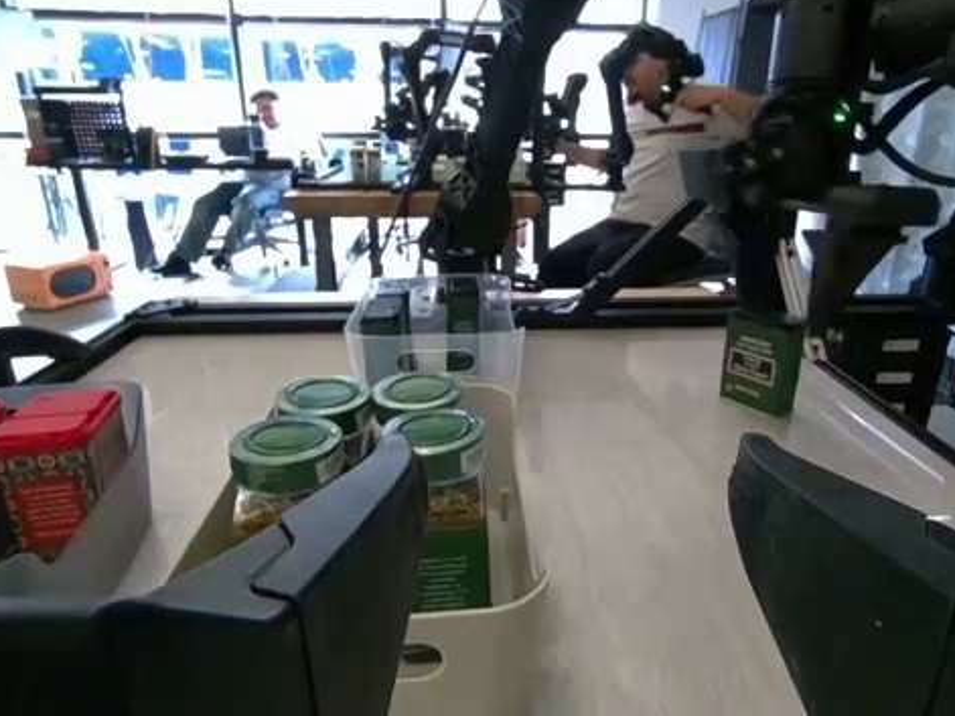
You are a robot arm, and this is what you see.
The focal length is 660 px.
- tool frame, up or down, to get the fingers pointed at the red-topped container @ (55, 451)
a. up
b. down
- b.
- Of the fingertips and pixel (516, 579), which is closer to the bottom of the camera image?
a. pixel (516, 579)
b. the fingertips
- a.
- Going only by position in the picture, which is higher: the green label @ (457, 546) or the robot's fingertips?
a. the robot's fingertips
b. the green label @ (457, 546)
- a.
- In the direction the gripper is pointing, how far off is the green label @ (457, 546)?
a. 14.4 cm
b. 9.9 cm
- a.
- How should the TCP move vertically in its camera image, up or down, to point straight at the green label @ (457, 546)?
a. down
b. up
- a.
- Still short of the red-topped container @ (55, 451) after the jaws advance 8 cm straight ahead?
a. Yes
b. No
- a.
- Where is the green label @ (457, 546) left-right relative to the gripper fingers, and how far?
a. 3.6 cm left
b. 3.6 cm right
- a.
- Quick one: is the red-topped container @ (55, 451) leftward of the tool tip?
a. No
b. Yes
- b.
